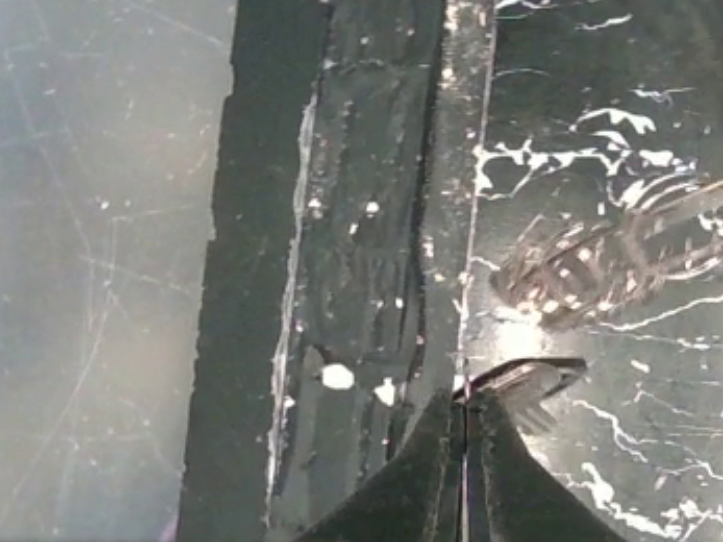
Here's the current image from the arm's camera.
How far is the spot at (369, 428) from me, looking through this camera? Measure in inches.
The spot at (369, 428) sits about 17.0 inches away.
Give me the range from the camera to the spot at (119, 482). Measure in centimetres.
48.5 centimetres from the camera.
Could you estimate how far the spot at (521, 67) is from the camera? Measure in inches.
The camera is 16.0 inches from the spot at (521, 67).
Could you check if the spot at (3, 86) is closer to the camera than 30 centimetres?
No.
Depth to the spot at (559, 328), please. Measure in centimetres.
Close to 39.0 centimetres.
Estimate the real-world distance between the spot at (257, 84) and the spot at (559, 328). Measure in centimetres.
About 21.5 centimetres.
